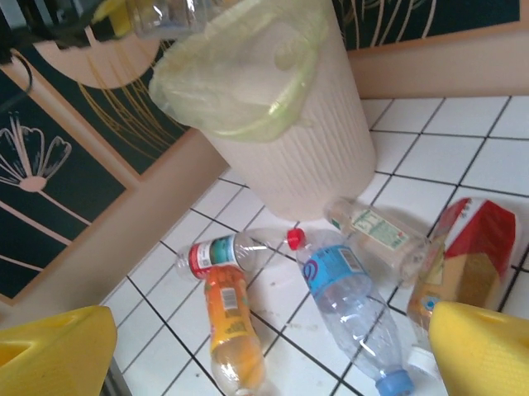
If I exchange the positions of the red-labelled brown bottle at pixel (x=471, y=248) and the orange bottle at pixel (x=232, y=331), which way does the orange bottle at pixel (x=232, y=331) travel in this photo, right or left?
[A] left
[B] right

B

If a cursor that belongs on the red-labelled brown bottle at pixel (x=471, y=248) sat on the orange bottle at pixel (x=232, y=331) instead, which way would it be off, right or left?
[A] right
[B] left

B

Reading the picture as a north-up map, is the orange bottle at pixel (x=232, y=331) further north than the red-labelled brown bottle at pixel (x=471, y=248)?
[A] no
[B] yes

A

